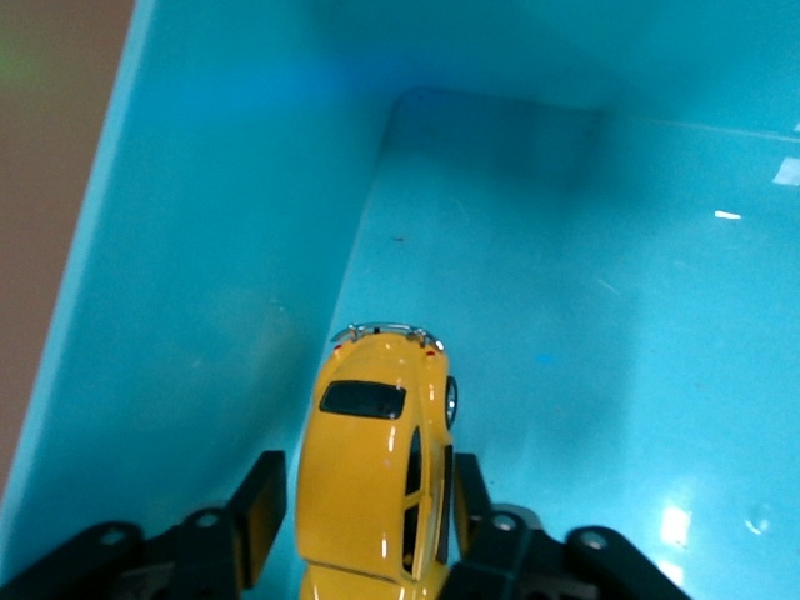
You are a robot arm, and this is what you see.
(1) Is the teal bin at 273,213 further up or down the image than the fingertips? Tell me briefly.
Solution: The teal bin at 273,213 is further up in the image.
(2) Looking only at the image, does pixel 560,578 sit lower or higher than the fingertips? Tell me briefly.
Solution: Pixel 560,578 is lower in the image.
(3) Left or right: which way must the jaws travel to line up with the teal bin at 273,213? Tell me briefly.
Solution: Should be left.
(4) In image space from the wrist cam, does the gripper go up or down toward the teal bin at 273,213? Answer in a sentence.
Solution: Go up.
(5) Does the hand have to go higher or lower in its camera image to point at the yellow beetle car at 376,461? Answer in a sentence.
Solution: Camera frame says up.
